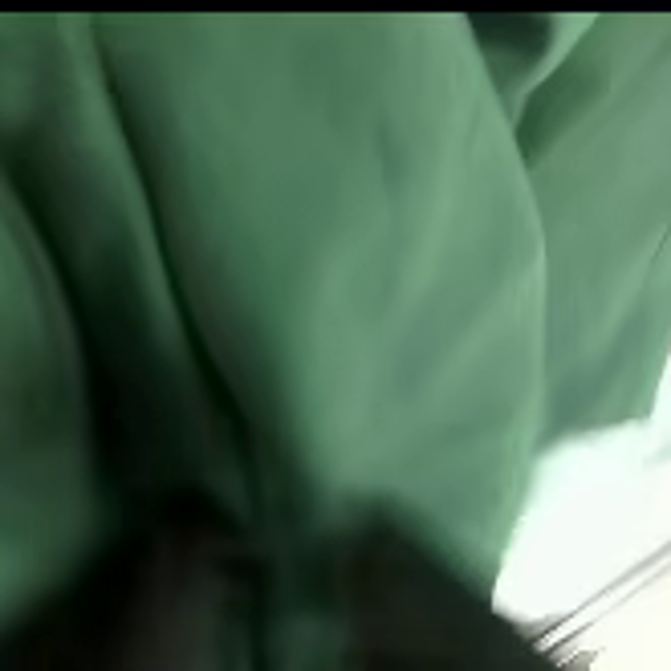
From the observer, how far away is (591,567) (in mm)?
406

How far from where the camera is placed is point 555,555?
1.258 ft

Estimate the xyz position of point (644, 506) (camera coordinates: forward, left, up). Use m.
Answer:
(0.415, -0.130, -0.072)

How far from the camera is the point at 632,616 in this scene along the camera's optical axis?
44.8 centimetres

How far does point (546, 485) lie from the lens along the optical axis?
1.180ft

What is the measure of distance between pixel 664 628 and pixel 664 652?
21 millimetres

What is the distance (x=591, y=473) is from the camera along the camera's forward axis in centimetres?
37.7

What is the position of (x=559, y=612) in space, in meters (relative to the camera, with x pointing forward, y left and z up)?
(0.403, -0.092, -0.114)

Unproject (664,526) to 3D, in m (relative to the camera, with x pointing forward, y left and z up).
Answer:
(0.433, -0.144, -0.084)

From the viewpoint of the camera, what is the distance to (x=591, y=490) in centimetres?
38.2

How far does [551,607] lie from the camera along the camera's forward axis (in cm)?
39.7

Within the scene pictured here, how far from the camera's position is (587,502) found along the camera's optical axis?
384mm

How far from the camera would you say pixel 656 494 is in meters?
0.42

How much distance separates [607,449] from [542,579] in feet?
0.19
